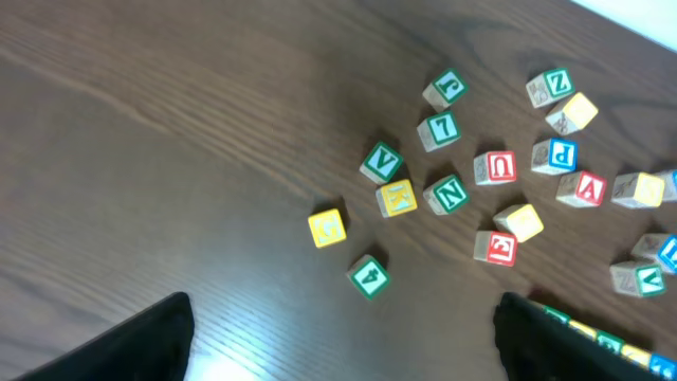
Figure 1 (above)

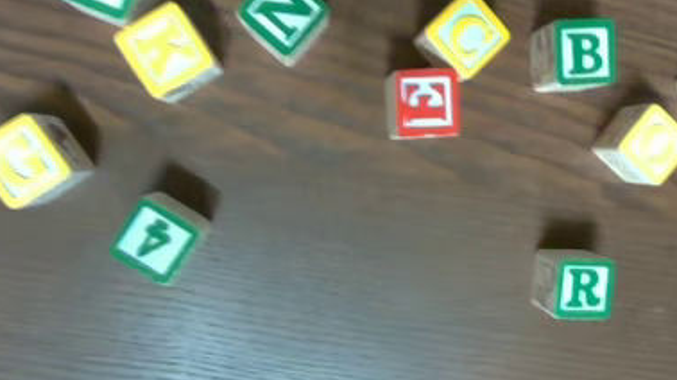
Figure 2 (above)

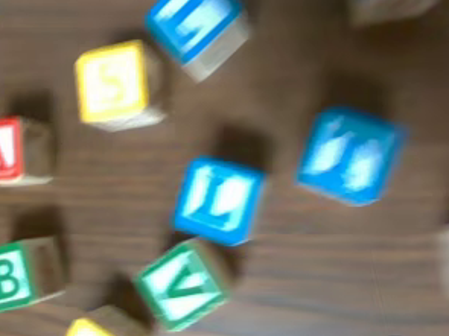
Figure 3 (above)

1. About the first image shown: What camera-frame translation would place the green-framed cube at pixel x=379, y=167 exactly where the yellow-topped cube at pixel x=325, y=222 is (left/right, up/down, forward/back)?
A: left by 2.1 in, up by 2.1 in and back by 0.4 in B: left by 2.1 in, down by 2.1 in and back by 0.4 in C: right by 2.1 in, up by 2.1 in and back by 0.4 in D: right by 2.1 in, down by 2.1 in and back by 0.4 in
B: left by 2.1 in, down by 2.1 in and back by 0.4 in
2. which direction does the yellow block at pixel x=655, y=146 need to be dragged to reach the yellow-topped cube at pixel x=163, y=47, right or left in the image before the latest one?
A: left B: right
A: left
